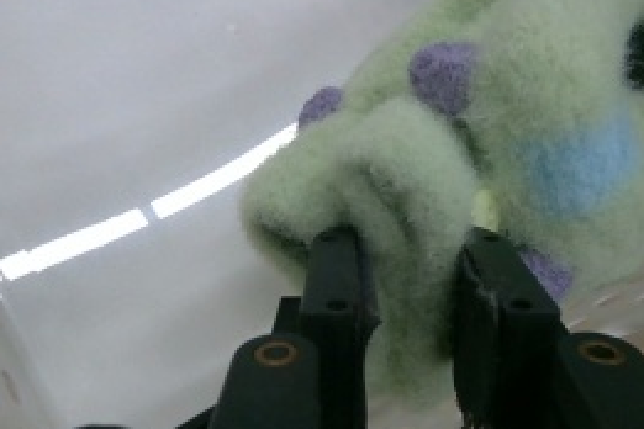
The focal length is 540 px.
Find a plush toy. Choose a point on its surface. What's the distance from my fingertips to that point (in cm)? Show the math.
Where the fingertips would meet: pixel (408, 265), depth ~ 11.4 cm
Plush toy: pixel (487, 126), depth ~ 9.7 cm
Forward = object depth - fingertip depth = 9.7 - 11.4 = -1.7 cm
Right of the fingertips ~ 1.3 cm
Down from the fingertips ~ -2.6 cm
Distance = sqrt(forward**2 + right**2 + down**2) = sqrt((-1.7)**2 + 1.3**2 + (-2.6)**2) = 3.4 cm
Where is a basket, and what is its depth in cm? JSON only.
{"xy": [80, 75], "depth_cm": 16.1}
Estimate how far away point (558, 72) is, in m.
0.090
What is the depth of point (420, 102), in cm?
9.8
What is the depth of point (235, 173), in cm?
17.2
